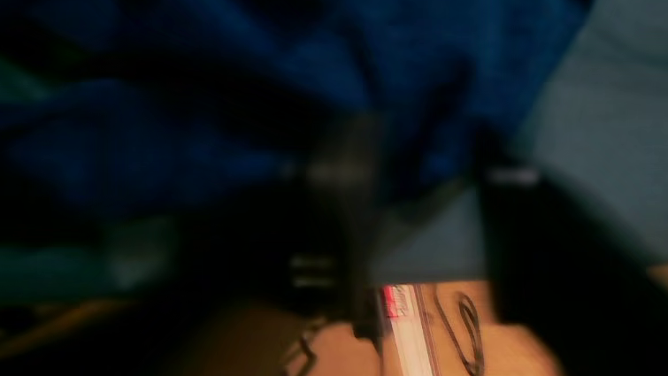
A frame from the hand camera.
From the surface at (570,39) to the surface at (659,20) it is 2.8 cm.
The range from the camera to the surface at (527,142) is 14.8 cm.
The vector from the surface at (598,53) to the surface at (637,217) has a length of 5.4 cm.
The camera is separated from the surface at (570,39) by 13.6 cm.
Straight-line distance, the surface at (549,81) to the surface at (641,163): 3.9 cm.
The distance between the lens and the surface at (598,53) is 13.8 cm.
